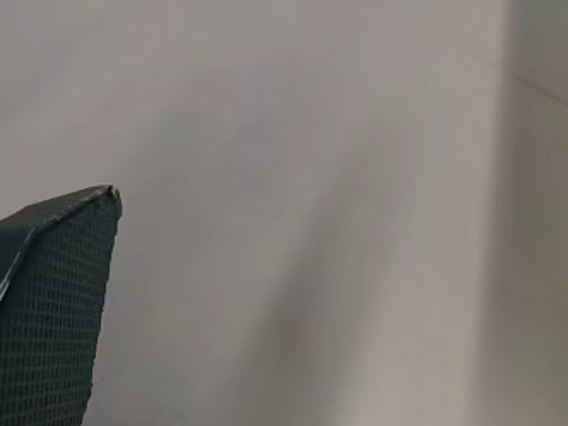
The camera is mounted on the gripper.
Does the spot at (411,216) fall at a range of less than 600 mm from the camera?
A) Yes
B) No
A
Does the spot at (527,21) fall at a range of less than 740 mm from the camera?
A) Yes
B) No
A
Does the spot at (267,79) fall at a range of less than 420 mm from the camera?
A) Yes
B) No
A
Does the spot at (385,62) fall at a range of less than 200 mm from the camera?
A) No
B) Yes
A
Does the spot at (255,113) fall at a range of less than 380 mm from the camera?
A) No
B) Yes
B
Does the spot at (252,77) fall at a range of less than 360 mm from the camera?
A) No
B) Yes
B
